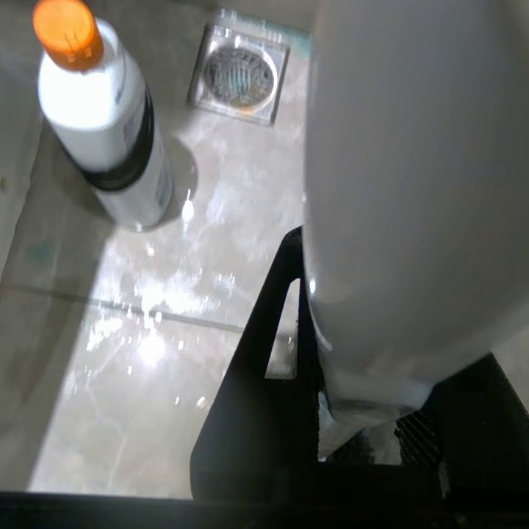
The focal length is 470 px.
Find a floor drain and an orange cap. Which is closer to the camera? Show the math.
Floor drain: pixel (242, 59), depth ~ 55.0 cm
Orange cap: pixel (65, 24), depth ~ 23.8 cm
Comparison: 23.8 < 55.0
Answer: orange cap
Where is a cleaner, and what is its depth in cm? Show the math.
Position in the image: (95, 98)
Edges: (57, 137), (145, 84)
Size in the image = sqrt((145 - 57)**2 + (137 - 84)**2) = 103 px
Actual size ~ 6.5 cm
Distance from the camera = focal length * actual size / size in the image = 470 * 6.5 / 103 = 29.7 cm
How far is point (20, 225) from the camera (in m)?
0.47
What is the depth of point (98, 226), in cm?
48.7
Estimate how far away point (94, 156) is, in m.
0.31
